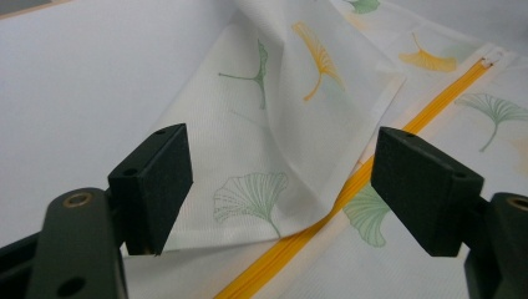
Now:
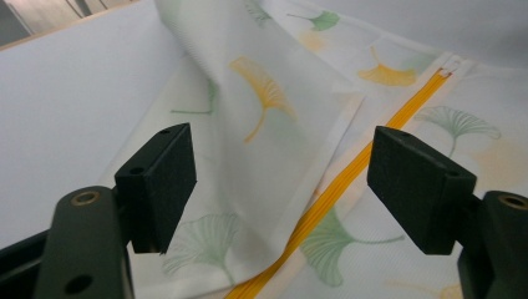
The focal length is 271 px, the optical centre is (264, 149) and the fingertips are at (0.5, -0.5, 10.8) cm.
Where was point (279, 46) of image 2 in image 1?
[330, 20]
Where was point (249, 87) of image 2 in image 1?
[308, 51]
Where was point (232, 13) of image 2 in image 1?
out of view
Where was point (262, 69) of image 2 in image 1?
[316, 37]
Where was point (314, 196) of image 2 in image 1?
[357, 164]
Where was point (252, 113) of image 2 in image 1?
[310, 75]
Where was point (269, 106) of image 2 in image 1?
[324, 72]
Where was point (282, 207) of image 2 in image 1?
[330, 168]
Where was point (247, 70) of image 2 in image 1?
[305, 35]
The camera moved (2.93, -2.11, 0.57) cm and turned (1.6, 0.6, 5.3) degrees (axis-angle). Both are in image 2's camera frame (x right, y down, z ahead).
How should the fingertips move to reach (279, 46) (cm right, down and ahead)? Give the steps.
Same point in image 1: (330, 20)
Lens distortion: small
With the camera's turn undone = (330, 20) rotated by (-1.6, -0.6, -5.3) degrees = (315, 24)
Shift in x = 315 − 279 = 36 px
Pixels from centre = 315 − 264 = 51 px
Depth = (focal length × move right − pixels from centre × move ahead) / shift = (271 × 2.93 − 51 × 0.57) / 36 = (794.03 − 29.07) / 36 = 764.96 / 36 = 21.2 cm
Right of the camera = (x − centre x) × depth / focal length = (279 − 264) × 21.2 / 271 = 1.2 cm
Down from the camera = (y − centre y) × depth / focal length = (46 − 149) × 21.2 / 271 = -8.1 cm
Offset = (right, down, depth) − fingertips = (1.2, -8.1, 21.2) − (0.5, -0.5, 10.8) = (0.7, -7.6, 10.4) cm
Would closing now pinch that exact spot? no
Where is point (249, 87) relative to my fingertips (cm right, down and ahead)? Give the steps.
Same point in image 1: (308, 51)
Lens distortion: small
With the camera's turn undone = (308, 51) rotated by (-1.6, -0.6, -5.3) degrees = (296, 56)
Shift in x = 296 − 249 = 47 px
Pixels from centre = 296 − 264 = 32 px
Depth = (focal length × move right − pixels from centre × move ahead) / shift = (271 × 2.93 − 32 × 0.57) / 47 = (794.03 − 18.24) / 47 = 775.79 / 47 = 16.5 cm
Right of the camera = (x − centre x) × depth / focal length = (249 − 264) × 16.5 / 271 = -0.9 cm
Down from the camera = (y − centre y) × depth / focal length = (87 − 149) × 16.5 / 271 = -3.8 cm
Offset = (right, down, depth) − fingertips = (-0.9, -3.8, 16.5) − (0.5, -0.5, 10.8) = (-1.4, -3.3, 5.7) cm
Would closing now pinch that exact spot? no
